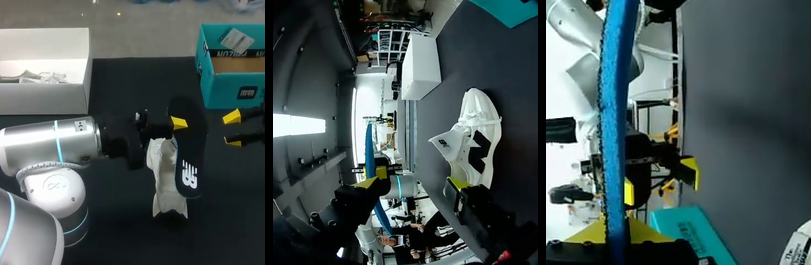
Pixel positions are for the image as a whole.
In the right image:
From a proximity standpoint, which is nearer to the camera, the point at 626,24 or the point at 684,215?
the point at 626,24

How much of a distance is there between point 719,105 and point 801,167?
30.9 centimetres

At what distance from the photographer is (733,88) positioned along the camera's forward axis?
1.746ft

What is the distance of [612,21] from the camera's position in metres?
0.060

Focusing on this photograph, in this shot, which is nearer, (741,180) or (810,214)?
(810,214)

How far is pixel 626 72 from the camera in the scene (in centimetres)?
6.7

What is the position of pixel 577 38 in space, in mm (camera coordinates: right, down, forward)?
(-188, -186, 395)

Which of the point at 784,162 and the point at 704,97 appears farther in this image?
the point at 704,97

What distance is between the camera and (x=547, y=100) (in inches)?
108.94

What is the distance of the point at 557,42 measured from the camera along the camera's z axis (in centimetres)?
261.3

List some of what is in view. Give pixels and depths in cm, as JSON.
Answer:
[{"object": "insole", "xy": [619, 80], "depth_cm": 6.6}]

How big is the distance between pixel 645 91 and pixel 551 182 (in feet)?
6.388

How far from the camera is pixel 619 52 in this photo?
63 mm

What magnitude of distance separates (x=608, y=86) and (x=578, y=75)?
0.362m

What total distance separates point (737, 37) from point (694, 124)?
1.195 feet

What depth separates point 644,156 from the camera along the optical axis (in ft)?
1.001

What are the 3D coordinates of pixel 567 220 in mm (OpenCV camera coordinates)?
(-1717, 1446, 3257)

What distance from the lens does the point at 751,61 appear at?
1.467ft
